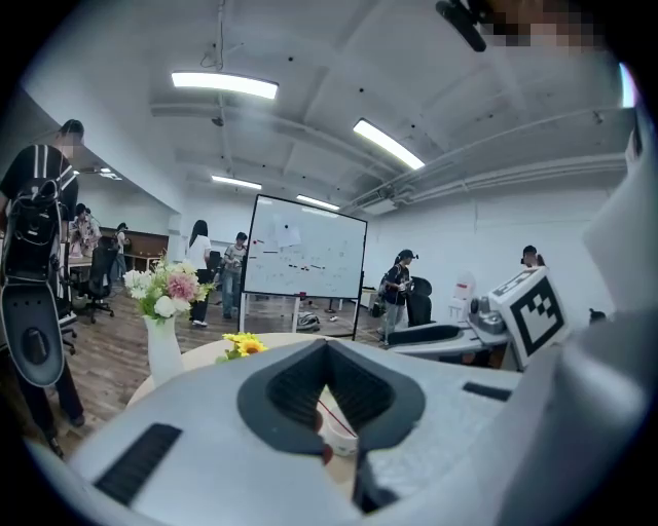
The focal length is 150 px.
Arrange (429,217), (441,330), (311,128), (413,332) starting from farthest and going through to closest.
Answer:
(429,217), (311,128), (413,332), (441,330)

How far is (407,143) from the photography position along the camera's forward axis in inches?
88.31

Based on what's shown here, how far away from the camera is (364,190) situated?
13.529 ft

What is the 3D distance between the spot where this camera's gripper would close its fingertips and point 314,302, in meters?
4.13

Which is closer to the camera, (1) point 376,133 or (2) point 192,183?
(1) point 376,133

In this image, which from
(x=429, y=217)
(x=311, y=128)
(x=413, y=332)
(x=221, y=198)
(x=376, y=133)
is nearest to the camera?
(x=413, y=332)

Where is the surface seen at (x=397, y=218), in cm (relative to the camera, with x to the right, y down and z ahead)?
(180.5, -116.3, 373.5)

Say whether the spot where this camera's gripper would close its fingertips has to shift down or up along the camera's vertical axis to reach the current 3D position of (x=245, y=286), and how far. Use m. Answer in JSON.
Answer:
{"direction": "down", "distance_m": 0.147}

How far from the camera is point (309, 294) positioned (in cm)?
145.4

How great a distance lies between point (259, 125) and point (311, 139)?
3.019ft

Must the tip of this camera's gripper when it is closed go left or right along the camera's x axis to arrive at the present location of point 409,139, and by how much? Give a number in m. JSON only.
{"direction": "right", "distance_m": 1.214}

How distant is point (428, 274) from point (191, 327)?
13.711 ft

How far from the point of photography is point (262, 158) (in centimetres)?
307.0

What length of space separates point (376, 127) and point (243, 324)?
9.407ft

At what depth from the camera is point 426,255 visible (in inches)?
114.40

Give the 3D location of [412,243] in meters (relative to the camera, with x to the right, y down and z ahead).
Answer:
(1.929, -0.432, 3.241)

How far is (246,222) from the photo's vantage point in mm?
4176

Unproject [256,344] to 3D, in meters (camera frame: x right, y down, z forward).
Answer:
(-0.206, 0.237, 0.394)

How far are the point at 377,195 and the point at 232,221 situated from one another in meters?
4.01

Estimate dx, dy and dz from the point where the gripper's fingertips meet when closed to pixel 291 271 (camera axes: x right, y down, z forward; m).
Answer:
(-0.339, 0.027, 1.278)

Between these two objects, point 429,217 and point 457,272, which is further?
point 429,217

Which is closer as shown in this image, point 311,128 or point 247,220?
point 311,128

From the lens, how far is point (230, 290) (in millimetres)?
2465

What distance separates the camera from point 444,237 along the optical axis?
2.60m

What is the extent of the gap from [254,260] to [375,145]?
9.781ft

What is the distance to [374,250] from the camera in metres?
4.25

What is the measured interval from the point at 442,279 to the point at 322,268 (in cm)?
244.9
